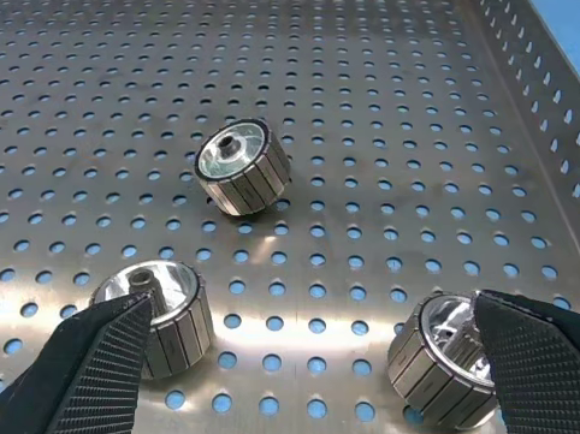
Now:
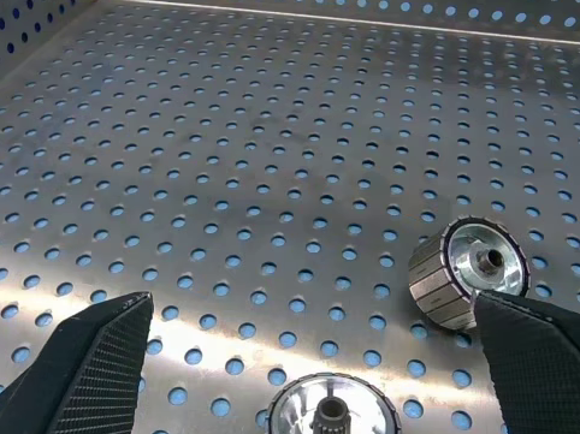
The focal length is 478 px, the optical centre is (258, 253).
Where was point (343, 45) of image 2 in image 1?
[188, 3]
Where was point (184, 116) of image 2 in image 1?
[34, 80]
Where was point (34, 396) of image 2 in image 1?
on the gripper
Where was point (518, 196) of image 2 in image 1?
[337, 113]
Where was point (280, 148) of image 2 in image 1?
[127, 98]
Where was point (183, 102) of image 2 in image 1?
[32, 68]
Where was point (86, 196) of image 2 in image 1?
out of view
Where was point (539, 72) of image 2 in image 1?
[362, 12]
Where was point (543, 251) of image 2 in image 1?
[355, 153]
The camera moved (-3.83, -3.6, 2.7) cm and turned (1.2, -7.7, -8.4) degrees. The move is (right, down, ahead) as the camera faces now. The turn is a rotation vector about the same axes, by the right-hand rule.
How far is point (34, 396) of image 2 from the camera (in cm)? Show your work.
In image 1: it moves with the camera, so can't triangulate
Estimated depth ~ 6.3 cm
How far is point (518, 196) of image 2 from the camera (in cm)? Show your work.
In image 1: (337, 113)
Lens distortion: small
Without the rotation = (337, 113) rotated by (-1.2, 7.7, 8.4) degrees = (424, 137)
Parallax in x = 424 - 518 = -94 px
Pixels from centre = 424 - 258 = 166 px
Depth = (focal length * move right - pixels from centre * move ahead) / parallax = (478 * (-3.83) - 166 * 2.7) / (-94) = (-1830.74 - 448.2) / (-94) = -2278.94 / (-94) = 24.2 cm
